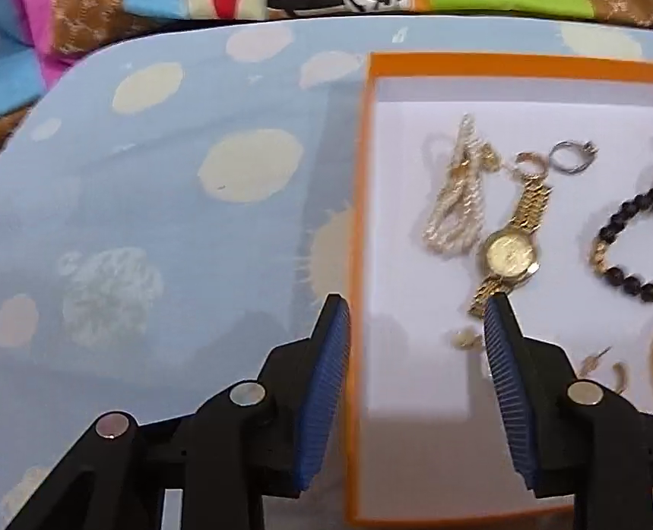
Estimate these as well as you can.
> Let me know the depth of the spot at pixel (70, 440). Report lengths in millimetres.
155 mm
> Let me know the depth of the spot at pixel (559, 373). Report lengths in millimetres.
84 mm
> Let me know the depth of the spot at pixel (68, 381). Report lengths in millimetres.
169 mm
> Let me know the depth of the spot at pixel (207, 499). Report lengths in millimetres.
62 mm
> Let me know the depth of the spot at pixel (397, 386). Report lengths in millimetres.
155 mm
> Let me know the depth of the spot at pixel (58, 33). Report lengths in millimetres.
371 mm
